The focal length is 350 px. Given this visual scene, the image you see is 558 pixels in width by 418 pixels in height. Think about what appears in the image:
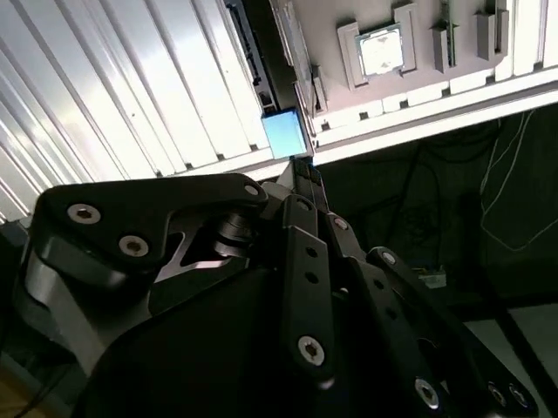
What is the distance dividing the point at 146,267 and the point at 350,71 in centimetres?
28.9

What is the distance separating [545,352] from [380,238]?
897 mm

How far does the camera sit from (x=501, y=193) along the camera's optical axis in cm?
133.0

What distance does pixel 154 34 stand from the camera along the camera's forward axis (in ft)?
1.043

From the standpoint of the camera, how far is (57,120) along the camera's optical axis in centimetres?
37.2

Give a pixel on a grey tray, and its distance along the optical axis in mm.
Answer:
(408,86), 321 mm

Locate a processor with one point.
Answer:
[381, 50]

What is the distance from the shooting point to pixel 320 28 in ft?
0.979

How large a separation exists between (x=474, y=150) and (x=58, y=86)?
1.292m

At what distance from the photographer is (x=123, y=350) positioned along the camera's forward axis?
57mm

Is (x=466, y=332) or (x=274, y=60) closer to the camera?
(x=466, y=332)

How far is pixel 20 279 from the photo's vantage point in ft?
0.257

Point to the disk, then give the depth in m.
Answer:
(283, 132), 0.197 m

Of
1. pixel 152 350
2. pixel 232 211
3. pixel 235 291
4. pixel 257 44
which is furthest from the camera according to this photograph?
pixel 257 44

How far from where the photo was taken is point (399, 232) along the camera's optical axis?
4.720ft

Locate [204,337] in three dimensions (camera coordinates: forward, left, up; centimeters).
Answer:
(6.6, 1.4, -2.5)

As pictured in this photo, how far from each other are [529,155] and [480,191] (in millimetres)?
201

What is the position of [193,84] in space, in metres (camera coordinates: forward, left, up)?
(0.342, 0.084, 0.123)

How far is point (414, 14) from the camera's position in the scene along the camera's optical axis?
282mm

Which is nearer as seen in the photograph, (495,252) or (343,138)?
(343,138)
